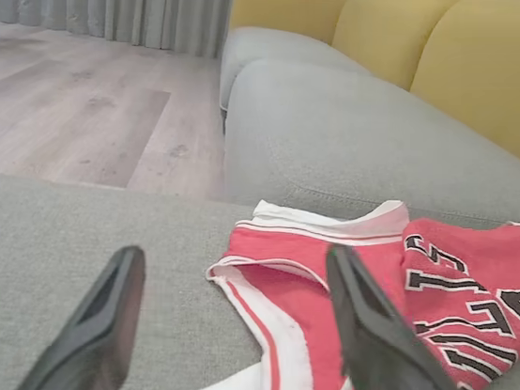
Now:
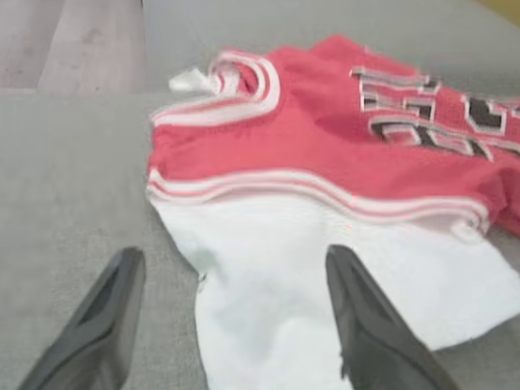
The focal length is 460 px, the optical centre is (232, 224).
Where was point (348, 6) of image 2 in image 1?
[404, 155]
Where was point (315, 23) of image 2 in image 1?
[375, 166]
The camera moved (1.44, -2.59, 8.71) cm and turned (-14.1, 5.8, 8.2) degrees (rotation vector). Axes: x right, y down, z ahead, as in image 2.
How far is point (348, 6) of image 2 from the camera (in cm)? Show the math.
Match in image 1: (404, 155)
Lens distortion: small
Without the rotation = (404, 155) rotated by (14.1, -5.8, -8.2) degrees = (343, 14)
Parallax in y = 14 - 6 = 8 px, too small to triangulate
Depth ≈ 60.0 cm
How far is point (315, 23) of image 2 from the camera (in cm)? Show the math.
Match in image 1: (375, 166)
Lens distortion: small
Without the rotation = (375, 166) rotated by (14.1, -5.8, -8.2) degrees = (315, 30)
Parallax in y = 30 - 23 = 7 px, too small to triangulate
Depth ≈ 55.3 cm
